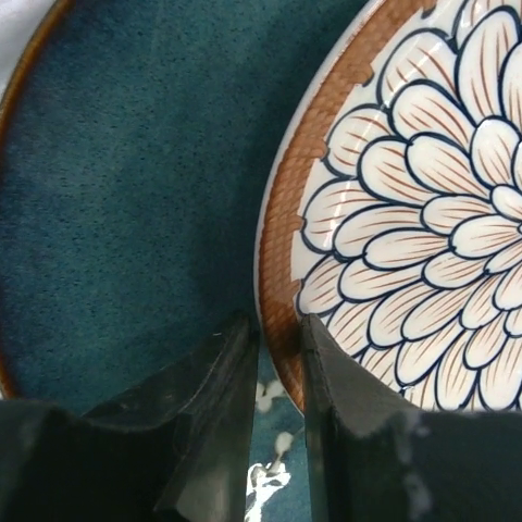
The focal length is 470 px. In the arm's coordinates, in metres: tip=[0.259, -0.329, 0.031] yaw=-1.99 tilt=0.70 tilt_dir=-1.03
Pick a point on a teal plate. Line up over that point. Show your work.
Teal plate: pixel (157, 87)
Spot straight below the gripper: (274, 320)
Error right in the image ≈ -0.033 m
Error up in the image ≈ 0.069 m
Image right, in the arm's axes = (cos(yaw), sin(yaw)) = (cos(-1.99), sin(-1.99)) = (-0.407, -0.913)
Image up, in the arm's axes = (-sin(yaw), cos(yaw)) = (0.913, -0.407)
Move = error right × image right + error up × image up = -0.033 × (-0.407, -0.913) + 0.069 × (0.913, -0.407) = (0.076, 0.002) m
Goal = tip + move = (0.259, -0.329) + (0.076, 0.002) = (0.335, -0.327) m
Distance to move = √(0.076² + 0.002²) = 0.076 m
Lined up to begin with (within 0.02 m)? 0.076 ≥ 0.02, so no
